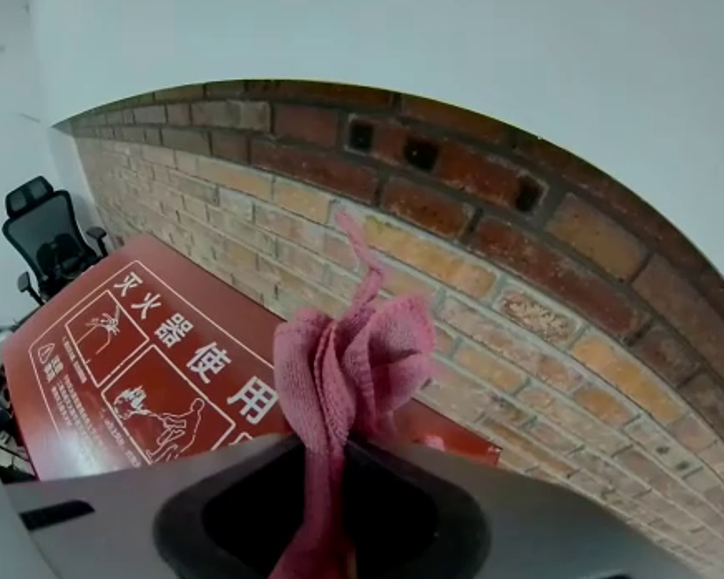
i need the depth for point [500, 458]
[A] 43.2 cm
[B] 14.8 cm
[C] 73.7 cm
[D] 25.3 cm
A
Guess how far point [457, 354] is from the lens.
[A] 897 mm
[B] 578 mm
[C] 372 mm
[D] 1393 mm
C
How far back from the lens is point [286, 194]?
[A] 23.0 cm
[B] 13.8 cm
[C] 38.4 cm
C
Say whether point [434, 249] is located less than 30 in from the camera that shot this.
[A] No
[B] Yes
B
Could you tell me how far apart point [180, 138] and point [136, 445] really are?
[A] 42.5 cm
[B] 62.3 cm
B
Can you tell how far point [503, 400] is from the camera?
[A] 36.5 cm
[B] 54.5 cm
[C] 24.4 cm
A
